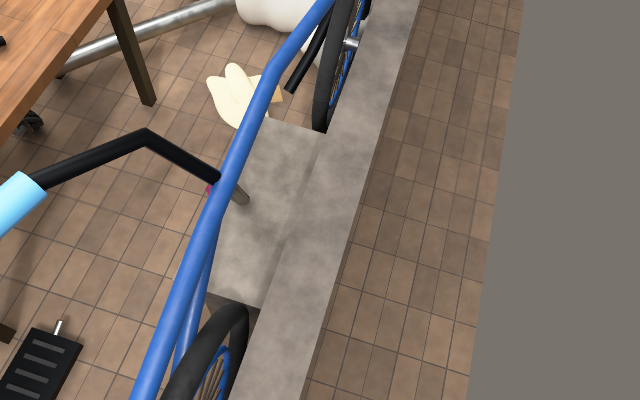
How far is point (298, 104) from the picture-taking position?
8.957 ft

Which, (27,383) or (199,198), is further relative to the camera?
(199,198)

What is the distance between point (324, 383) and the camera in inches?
80.76

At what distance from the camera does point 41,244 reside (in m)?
2.24

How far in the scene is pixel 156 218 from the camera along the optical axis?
2341mm

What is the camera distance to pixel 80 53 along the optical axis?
2560 millimetres

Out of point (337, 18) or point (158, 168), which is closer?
point (337, 18)

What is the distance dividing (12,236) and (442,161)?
214.4 cm

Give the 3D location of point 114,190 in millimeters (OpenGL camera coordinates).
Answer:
(-1009, 47, -2393)

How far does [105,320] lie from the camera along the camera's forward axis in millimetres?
2101

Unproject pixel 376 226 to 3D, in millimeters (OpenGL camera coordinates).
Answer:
(280, -131, -2414)

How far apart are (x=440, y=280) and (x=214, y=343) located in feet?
4.48

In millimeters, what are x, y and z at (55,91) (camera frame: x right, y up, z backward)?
(-1433, 588, -2641)

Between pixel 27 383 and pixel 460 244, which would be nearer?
pixel 27 383

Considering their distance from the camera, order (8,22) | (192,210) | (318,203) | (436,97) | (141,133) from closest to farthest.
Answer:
(141,133), (318,203), (8,22), (192,210), (436,97)

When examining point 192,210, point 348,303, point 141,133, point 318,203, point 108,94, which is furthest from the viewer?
point 108,94

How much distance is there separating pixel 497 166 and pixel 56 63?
2.13 m

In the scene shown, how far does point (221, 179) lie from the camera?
1.24 meters

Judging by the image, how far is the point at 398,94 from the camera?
9.256 feet

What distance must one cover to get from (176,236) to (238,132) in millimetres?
1150

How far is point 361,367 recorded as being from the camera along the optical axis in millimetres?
2093

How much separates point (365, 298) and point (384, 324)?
0.468 feet

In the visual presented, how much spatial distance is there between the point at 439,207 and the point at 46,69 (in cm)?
182.7
